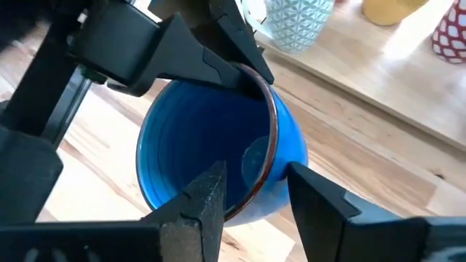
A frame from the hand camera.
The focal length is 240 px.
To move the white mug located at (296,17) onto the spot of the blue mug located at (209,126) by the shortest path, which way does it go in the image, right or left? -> left
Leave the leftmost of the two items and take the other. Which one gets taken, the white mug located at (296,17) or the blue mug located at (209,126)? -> the white mug
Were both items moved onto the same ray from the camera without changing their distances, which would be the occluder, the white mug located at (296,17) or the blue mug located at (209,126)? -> the blue mug
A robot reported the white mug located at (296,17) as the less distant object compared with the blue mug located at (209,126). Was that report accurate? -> no
